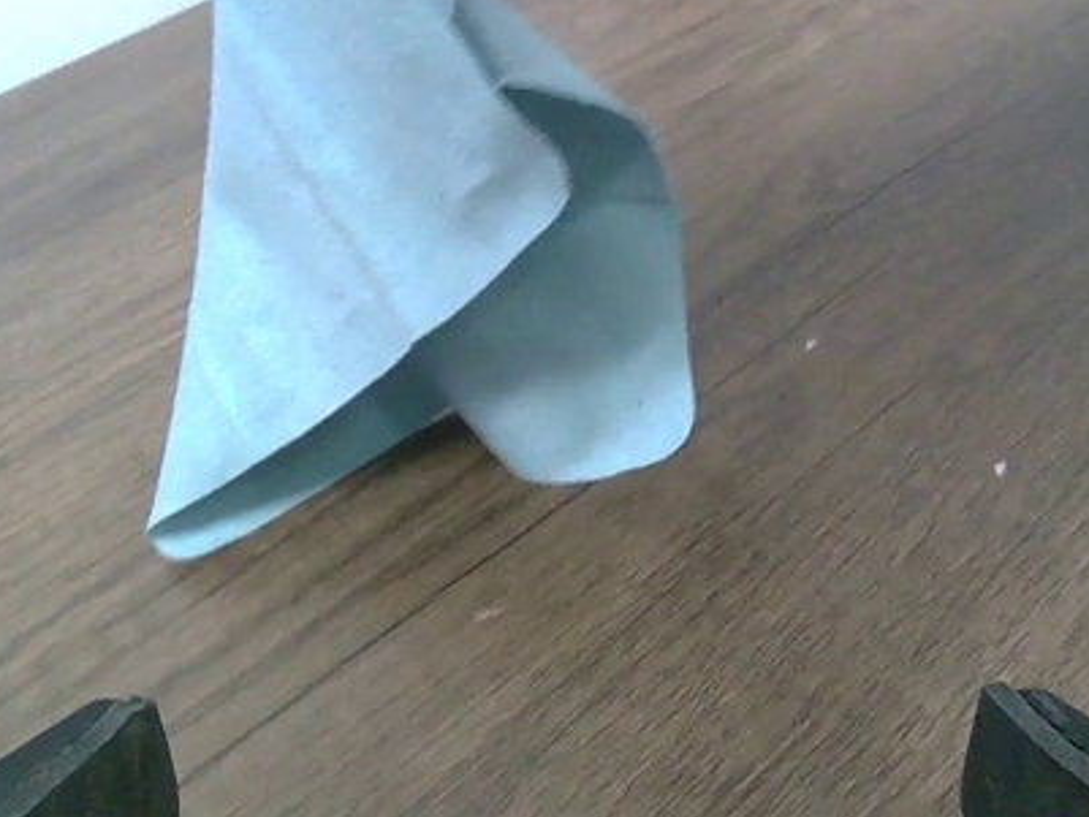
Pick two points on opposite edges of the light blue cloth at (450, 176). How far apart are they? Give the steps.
Actual size ≈ 7.5 cm
Edge pixels: (211, 151), (670, 200)
Size in the image = √((670 - 211)² + (200 - 151)²) = 462 px
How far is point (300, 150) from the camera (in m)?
0.148
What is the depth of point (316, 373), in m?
0.178
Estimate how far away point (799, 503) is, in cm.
17.7
